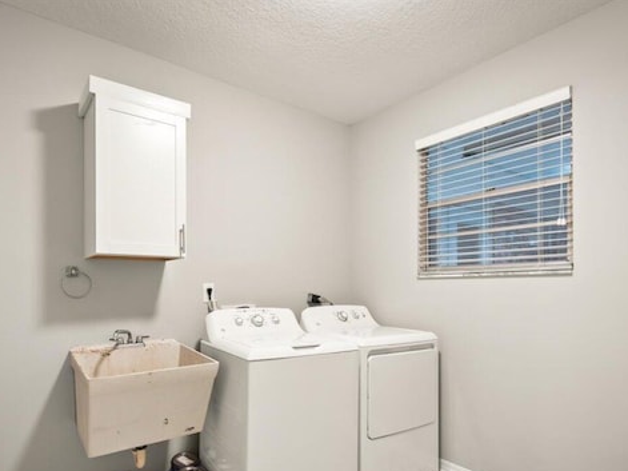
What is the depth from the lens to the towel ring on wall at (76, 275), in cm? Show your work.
Opposite edges: (76, 265), (76, 299)
Actual size across the view ≈ 17.8 cm
Size in the image = 299 - 265 = 34 px
Focal length ≈ 390 px
Distance from the camera = focal length * actual size / size in the image = 390 * 17.8 / 34 = 204.2 cm
